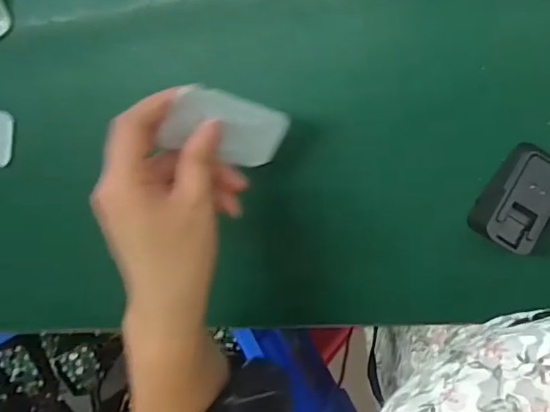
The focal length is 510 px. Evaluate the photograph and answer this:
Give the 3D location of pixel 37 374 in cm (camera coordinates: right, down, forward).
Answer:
(-24.9, 17.6, 64.1)

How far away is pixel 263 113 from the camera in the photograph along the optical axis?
12.42 inches

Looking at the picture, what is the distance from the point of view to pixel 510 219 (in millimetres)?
294

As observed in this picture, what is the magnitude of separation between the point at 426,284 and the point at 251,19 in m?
0.243

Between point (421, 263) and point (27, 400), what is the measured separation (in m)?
0.480

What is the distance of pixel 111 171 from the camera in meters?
0.287

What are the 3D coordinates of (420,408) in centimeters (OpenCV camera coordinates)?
(6.5, 8.7, 22.6)

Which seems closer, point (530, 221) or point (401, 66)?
point (530, 221)

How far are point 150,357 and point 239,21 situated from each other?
219mm

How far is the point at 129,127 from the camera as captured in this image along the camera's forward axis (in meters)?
0.290

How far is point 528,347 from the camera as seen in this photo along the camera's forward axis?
222mm

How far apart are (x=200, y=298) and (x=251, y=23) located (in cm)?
18.5

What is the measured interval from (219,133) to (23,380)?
1.514ft

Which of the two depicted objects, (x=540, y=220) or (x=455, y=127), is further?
(x=455, y=127)

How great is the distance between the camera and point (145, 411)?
1.051ft

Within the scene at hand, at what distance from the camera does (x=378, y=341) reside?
0.485m

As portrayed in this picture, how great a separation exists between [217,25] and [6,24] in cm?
17.2

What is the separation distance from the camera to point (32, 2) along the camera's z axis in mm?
409

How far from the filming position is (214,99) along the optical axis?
30.3cm

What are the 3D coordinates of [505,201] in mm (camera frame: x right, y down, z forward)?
(140, -3, 290)
